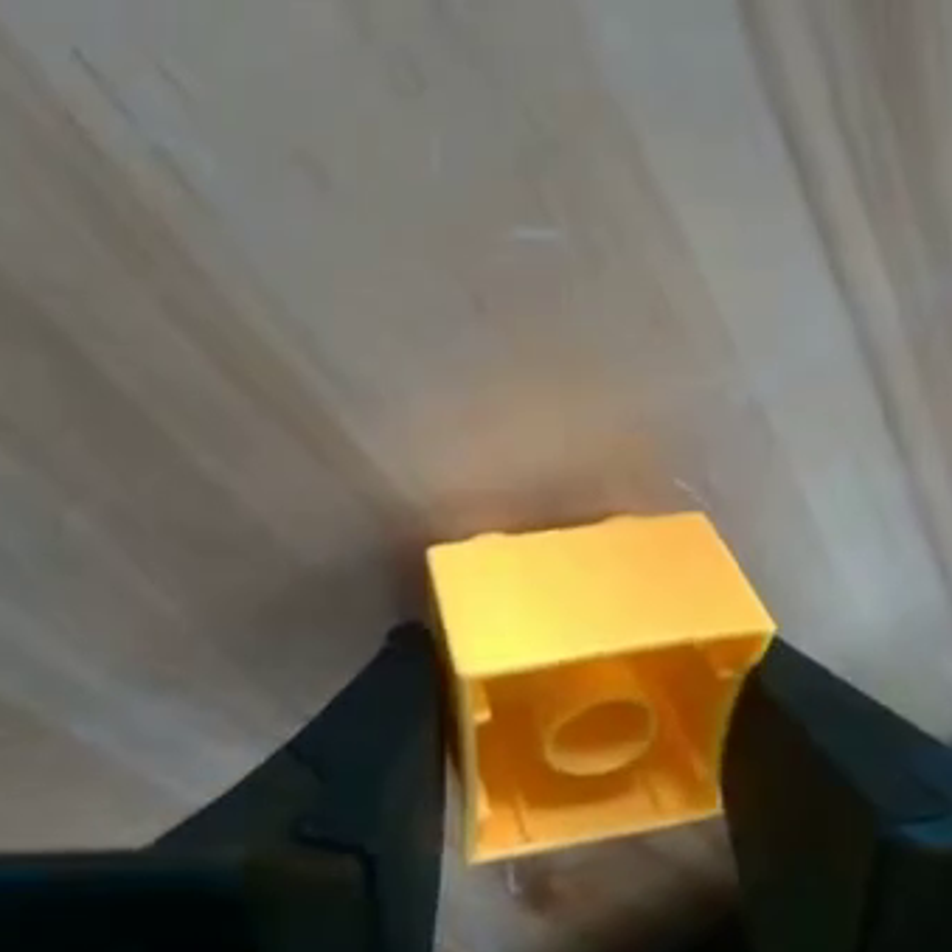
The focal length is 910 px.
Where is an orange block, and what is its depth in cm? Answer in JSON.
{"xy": [610, 627], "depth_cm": 9.0}
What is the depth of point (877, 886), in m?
0.062
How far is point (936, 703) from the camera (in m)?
0.161
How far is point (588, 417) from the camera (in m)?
0.105
